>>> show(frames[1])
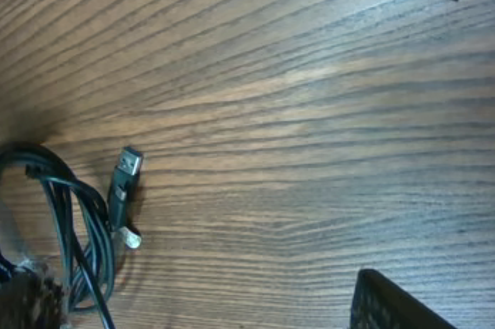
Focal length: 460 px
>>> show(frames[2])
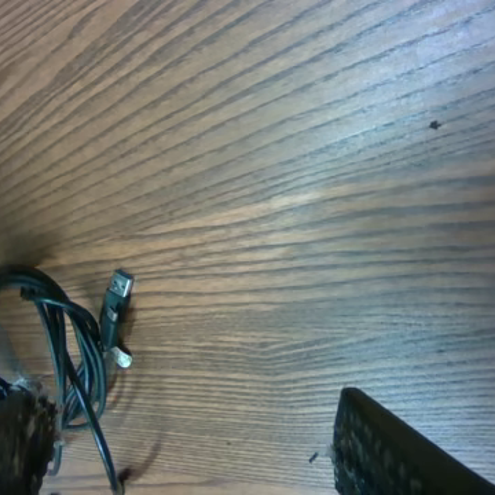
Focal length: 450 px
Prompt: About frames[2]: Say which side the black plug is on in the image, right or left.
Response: left

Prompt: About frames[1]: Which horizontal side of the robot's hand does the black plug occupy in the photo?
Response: left

